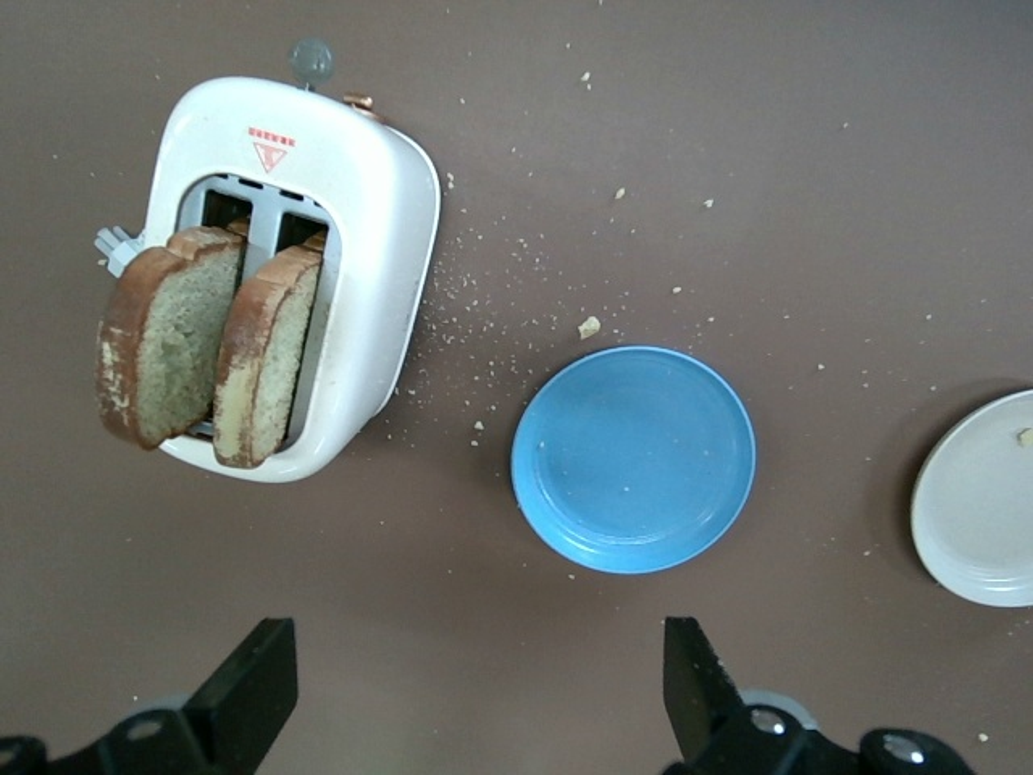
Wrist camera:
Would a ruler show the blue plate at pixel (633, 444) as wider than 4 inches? Yes.
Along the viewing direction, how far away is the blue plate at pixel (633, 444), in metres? It's about 0.525 metres away.
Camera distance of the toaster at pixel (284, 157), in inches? I'd say 12.5 inches.
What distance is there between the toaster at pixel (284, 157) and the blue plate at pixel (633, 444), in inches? Roughly 13.4 inches in a straight line.
